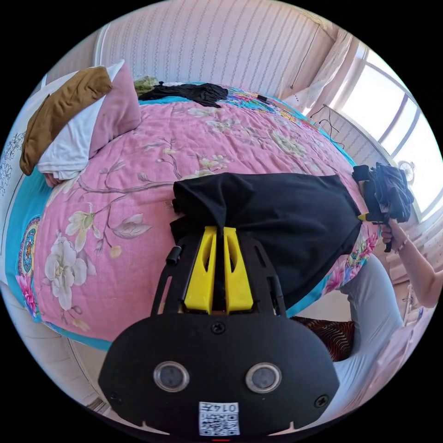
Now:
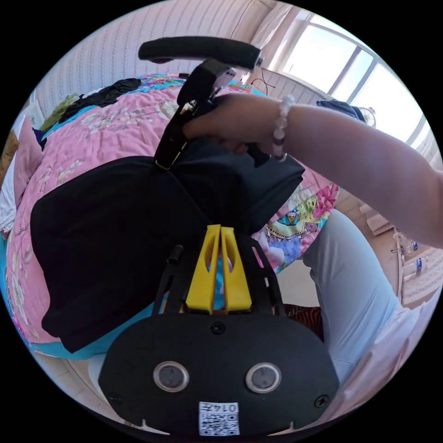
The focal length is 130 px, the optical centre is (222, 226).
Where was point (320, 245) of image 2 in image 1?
[361, 278]
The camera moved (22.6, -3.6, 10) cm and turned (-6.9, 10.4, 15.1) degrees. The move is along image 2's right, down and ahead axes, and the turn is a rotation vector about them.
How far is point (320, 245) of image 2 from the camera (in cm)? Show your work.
In image 1: (361, 278)
Lens distortion: too large to triangulate
Depth by eye ≈ 32.0 cm
